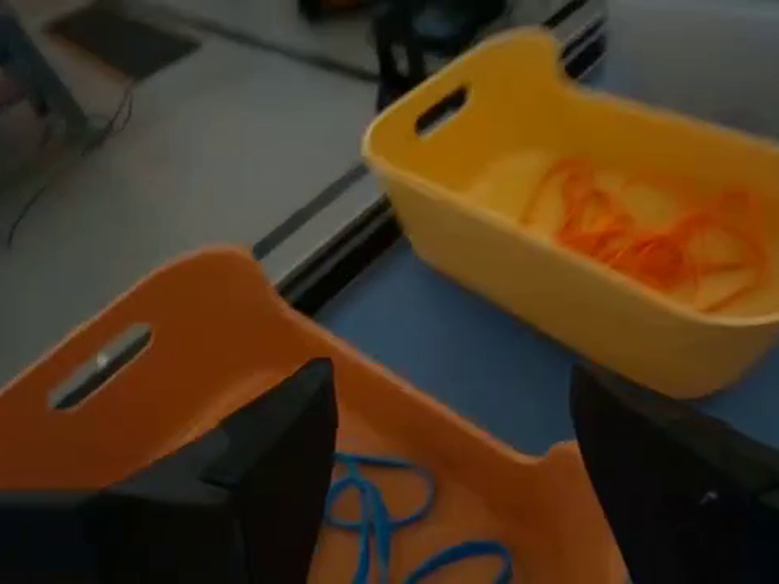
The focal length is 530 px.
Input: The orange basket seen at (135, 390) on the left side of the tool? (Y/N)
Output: Y
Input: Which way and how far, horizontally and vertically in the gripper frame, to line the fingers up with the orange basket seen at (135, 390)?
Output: Move the gripper 5.3 in to the left and 2.5 in down.
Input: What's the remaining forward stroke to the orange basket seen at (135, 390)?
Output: Close to 4.2 in.
